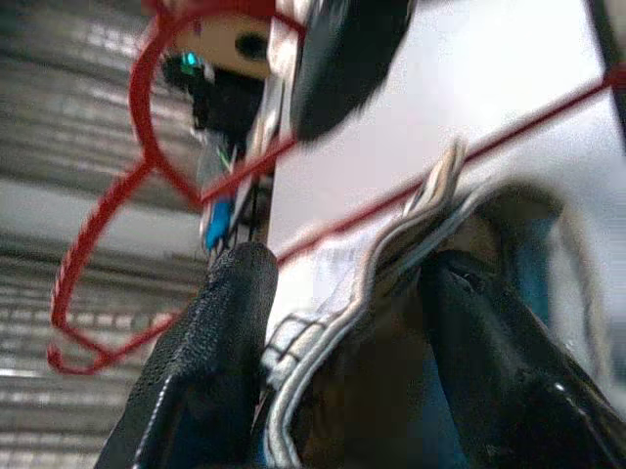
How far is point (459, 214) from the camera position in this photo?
9.3 centimetres

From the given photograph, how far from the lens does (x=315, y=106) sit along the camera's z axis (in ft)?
0.479

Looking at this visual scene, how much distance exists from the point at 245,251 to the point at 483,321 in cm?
5.0

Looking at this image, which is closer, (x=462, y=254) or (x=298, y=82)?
(x=462, y=254)

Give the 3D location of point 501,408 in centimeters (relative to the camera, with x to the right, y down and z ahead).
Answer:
(3.0, 2.8, 6.3)

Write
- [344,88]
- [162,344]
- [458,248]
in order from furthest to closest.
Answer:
[344,88]
[458,248]
[162,344]

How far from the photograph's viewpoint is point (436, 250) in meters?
0.089

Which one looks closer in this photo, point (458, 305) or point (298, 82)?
point (458, 305)

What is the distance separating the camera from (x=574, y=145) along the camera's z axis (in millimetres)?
164

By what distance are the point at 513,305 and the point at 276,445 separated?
0.152ft

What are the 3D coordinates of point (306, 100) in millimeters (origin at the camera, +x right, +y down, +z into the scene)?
(-4, -50, 144)

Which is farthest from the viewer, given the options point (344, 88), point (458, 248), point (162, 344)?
point (344, 88)

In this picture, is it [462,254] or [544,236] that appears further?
[544,236]

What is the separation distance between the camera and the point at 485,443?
67mm

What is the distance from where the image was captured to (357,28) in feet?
0.410

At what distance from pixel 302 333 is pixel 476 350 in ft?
0.103

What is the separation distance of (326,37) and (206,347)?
0.362ft

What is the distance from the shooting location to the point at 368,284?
8.1 cm

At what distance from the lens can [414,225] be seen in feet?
0.290

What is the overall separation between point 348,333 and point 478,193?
0.161 ft

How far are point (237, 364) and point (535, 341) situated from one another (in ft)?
0.156

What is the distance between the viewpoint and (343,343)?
7.7 cm

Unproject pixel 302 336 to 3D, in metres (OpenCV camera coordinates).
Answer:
(-0.003, 0.019, 0.074)
